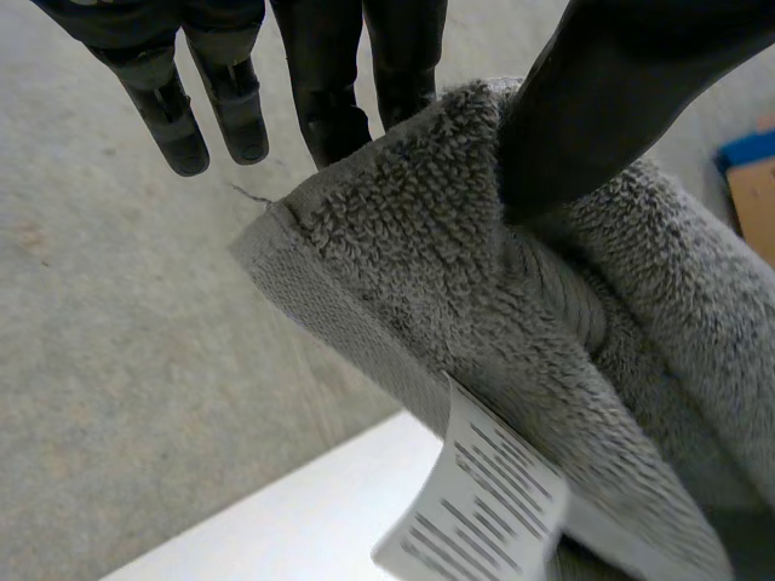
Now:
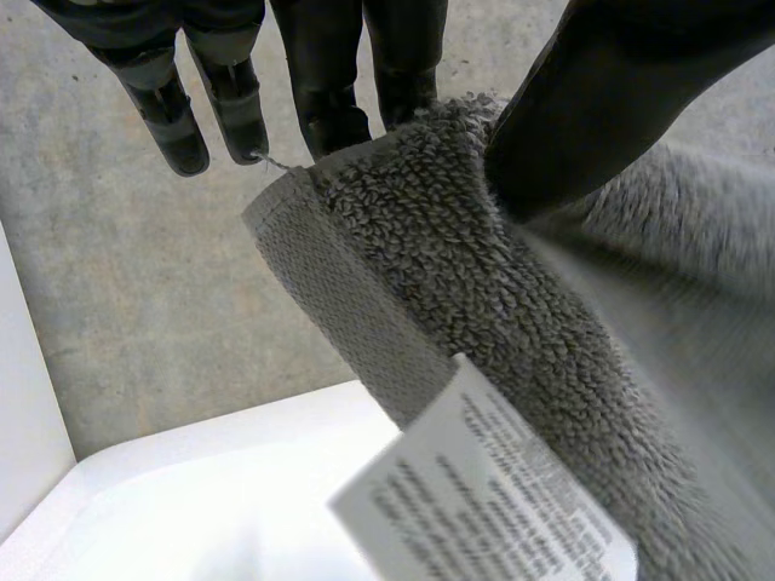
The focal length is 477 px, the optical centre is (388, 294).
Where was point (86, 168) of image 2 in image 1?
out of view
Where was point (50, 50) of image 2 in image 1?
out of view
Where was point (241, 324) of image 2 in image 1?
[59, 490]
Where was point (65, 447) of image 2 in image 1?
out of view
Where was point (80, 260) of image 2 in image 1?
out of view
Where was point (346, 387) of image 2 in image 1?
[203, 530]
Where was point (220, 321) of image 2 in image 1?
[29, 493]
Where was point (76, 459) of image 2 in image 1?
out of view
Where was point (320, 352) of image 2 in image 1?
[166, 496]
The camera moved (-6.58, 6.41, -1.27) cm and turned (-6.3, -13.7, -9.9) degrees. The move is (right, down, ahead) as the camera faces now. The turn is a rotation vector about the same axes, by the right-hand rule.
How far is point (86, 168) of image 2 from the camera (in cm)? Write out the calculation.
Same point in image 1: out of view, so can't triangulate
Estimated depth ≈ 59.7 cm
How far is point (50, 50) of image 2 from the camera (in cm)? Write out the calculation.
Same point in image 1: out of view, so can't triangulate
Estimated depth ≈ 57.5 cm
